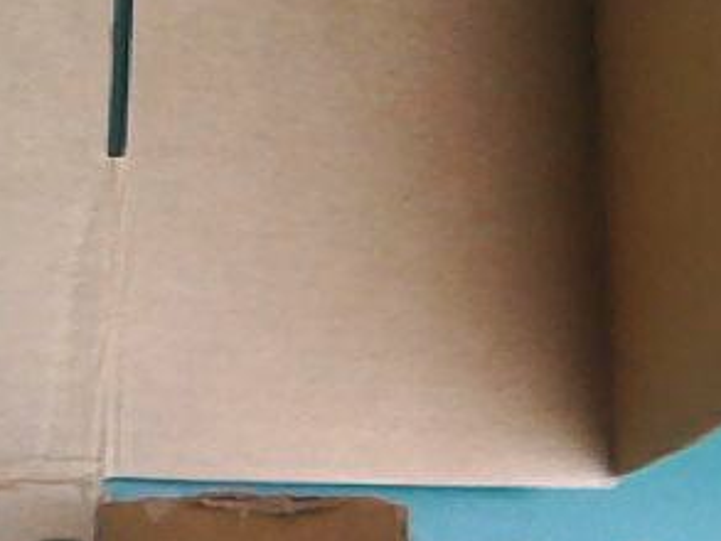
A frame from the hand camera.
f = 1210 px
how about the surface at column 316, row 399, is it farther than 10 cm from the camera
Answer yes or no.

Yes.

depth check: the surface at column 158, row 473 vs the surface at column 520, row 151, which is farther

surface at column 520, row 151

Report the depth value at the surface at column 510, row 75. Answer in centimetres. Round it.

28

